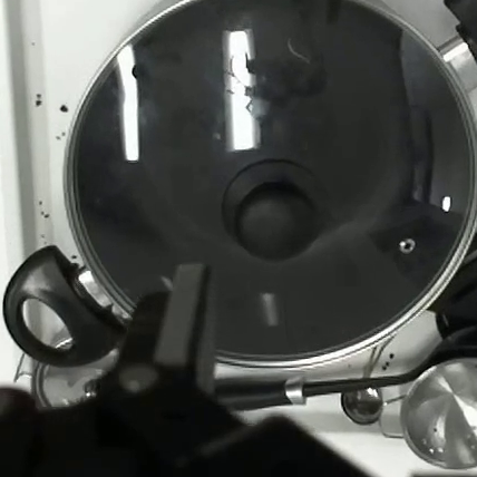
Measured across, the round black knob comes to four centimetres.
